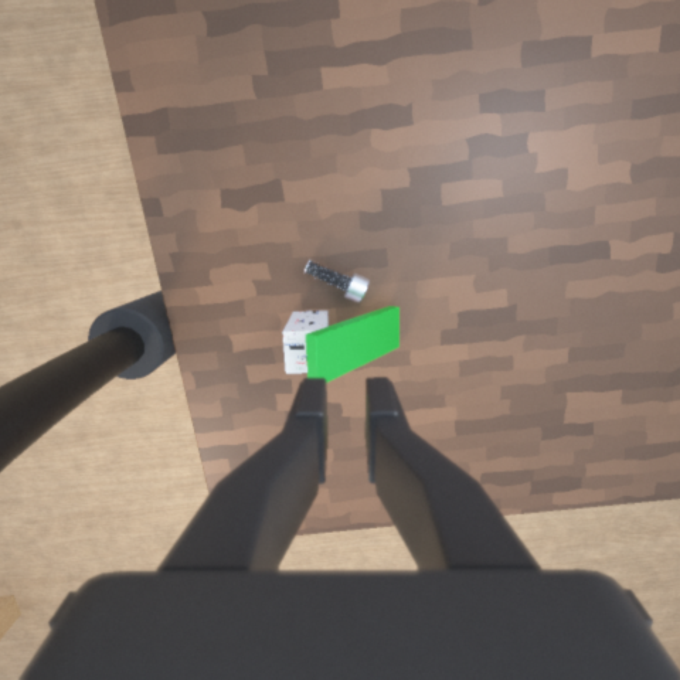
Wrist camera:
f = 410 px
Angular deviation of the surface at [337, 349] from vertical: 38 degrees
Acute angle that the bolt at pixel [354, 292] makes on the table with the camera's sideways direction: 24 degrees
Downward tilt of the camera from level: 74 degrees
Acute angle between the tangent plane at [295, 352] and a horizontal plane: 0 degrees
